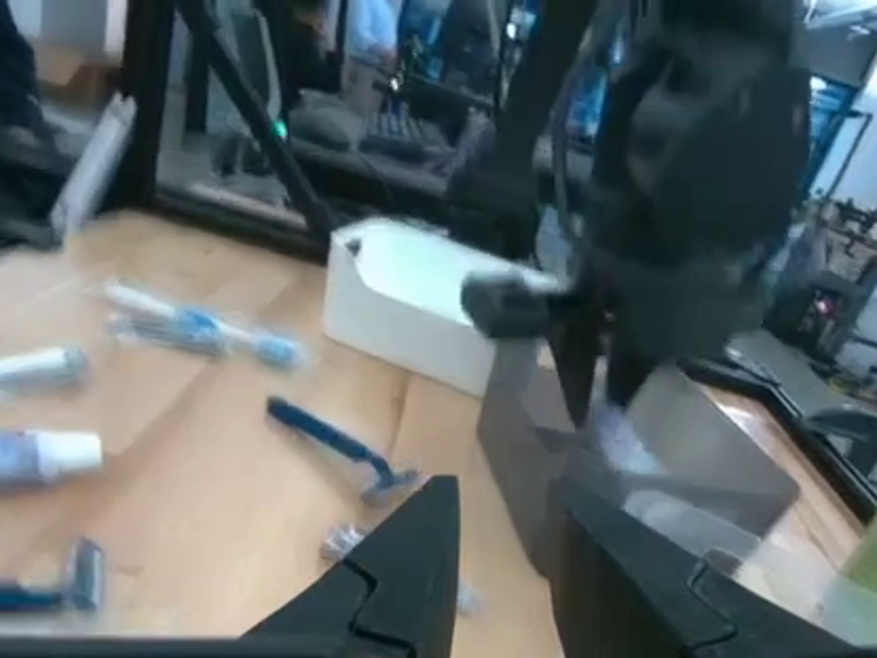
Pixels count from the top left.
In this image, the handle @ (284, 411) sits on the gripper's left.
Depth-wise, along the approach, the handle @ (284, 411) lies in front of the fingers by 30.2 centimeters.
